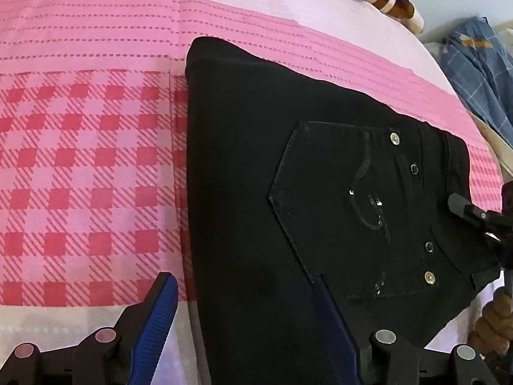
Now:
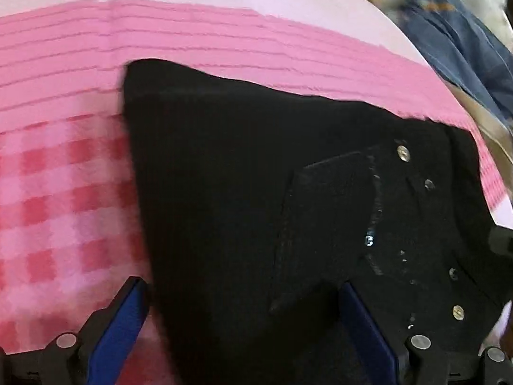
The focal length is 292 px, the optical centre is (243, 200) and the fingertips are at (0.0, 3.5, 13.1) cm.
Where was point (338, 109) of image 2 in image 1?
[342, 93]
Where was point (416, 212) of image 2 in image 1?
[399, 186]
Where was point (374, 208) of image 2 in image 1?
[360, 167]
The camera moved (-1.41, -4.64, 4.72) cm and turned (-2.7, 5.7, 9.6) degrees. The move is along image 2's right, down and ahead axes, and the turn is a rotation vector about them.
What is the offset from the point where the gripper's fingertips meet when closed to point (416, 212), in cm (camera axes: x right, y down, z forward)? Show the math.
Same point in image 1: (399, 186)
Lens distortion: too large to triangulate
Depth ≈ 15.9 cm
Right of the camera ≈ 10.8 cm
Down from the camera ≈ 0.7 cm
From the fingertips = (right, down, depth) - fingertips = (10.8, 0.7, 15.9) - (0.0, 3.5, 13.1) = (10.8, -2.8, 2.8) cm
If I closed now, would that point be between the fingertips? no
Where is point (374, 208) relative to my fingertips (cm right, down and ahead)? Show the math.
Same point in image 1: (360, 167)
Lens distortion: small
With the camera's turn undone = (360, 167) rotated by (2.7, -5.7, -9.6) degrees = (320, 138)
Disparity in y = 138 - 208 = -70 px
Pixels from centre = 138 - 200 = -62 px
Depth = (focal length * move down - pixels from centre * move ahead) / disparity = (292 * (-4.64) - (-62) * 4.72) / (-70) = (-1354.88 - (-292.64)) / (-70) = -1062.24 / (-70) = 15.2 cm
Right of the camera ≈ 7.3 cm
Down from the camera ≈ 0.4 cm
From the fingertips = (right, down, depth) - fingertips = (7.3, 0.4, 15.2) - (0.0, 3.5, 13.1) = (7.3, -3.1, 2.1) cm
If I closed now, would that point be between the fingertips? no
